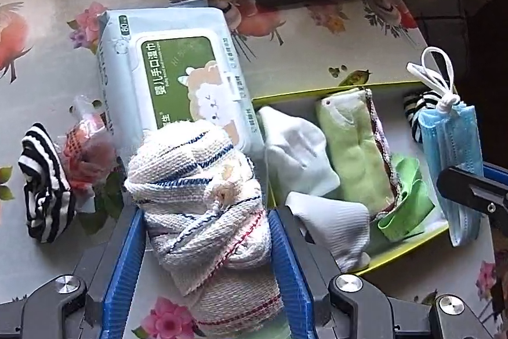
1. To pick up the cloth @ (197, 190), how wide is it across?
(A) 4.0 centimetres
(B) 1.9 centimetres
A
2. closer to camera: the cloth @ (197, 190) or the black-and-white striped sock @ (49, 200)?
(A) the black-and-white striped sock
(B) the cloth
B
